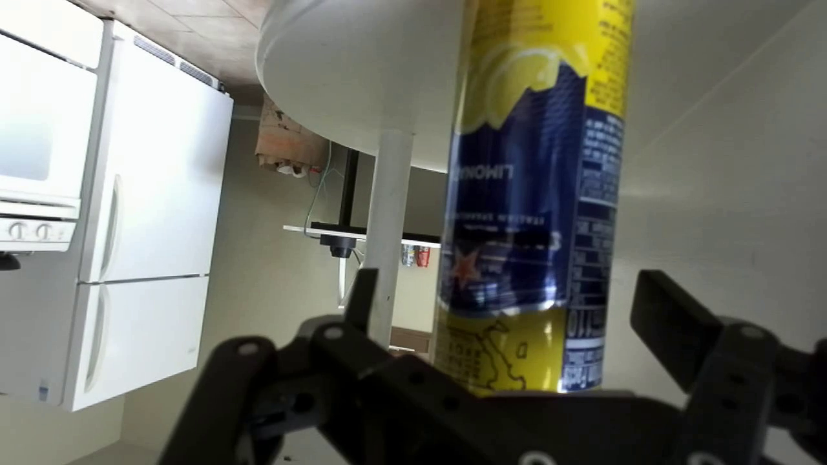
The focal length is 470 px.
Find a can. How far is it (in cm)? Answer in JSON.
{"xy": [526, 206], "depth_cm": 13.6}
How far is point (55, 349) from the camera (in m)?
1.81
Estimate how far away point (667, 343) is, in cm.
13.9
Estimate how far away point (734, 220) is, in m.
0.21
